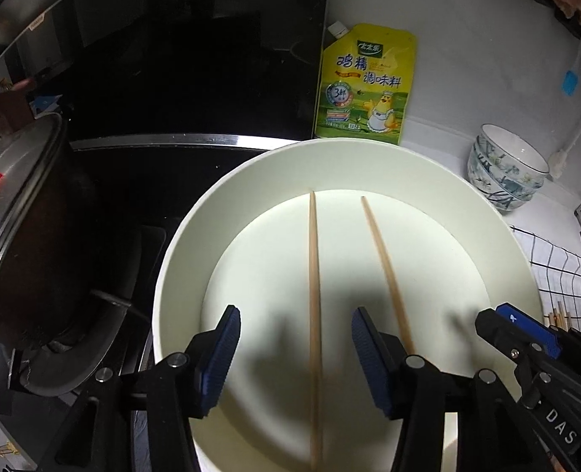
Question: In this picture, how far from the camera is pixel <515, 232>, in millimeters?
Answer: 248 mm

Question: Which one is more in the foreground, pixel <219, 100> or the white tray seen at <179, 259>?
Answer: the white tray seen at <179, 259>

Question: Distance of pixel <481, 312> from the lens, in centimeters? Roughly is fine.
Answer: 12 cm

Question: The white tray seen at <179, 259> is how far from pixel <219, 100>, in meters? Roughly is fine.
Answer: 0.23 m

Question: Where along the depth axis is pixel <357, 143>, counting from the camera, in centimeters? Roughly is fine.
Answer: 22 cm

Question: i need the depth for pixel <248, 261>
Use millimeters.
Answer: 210 mm

